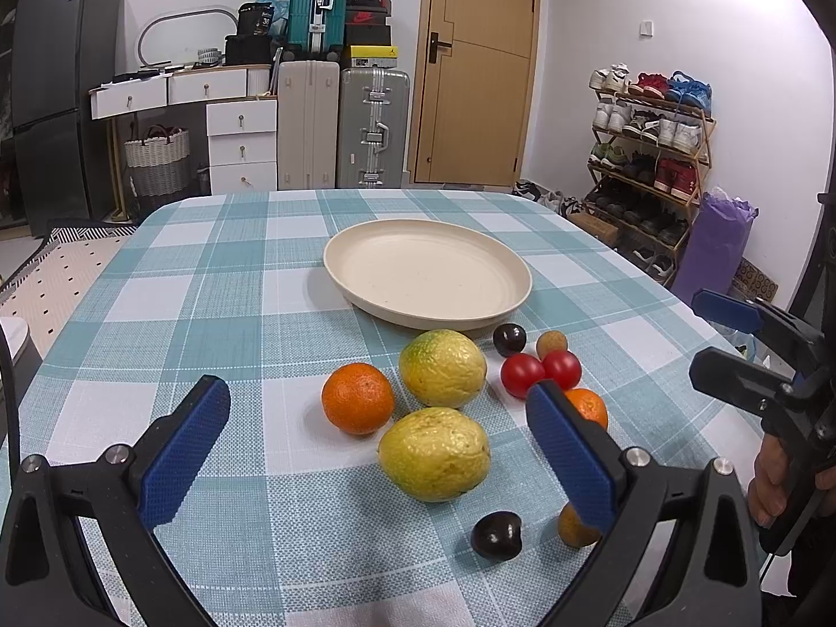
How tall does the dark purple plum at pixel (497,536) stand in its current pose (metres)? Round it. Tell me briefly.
It's 0.02 m tall.
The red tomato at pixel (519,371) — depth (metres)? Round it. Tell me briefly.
Close to 0.21 m.
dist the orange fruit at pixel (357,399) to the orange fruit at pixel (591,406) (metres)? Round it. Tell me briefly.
About 0.13 m.
